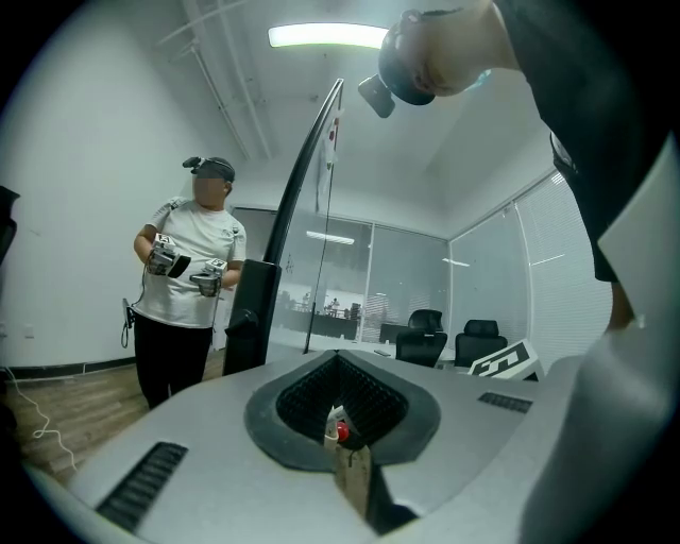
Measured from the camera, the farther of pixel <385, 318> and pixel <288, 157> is pixel <288, 157>.
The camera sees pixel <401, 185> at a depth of 2.4 m.
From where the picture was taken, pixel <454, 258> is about 2.1 m away.
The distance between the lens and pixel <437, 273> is 2.2 m.
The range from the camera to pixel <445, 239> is 2.3 m.
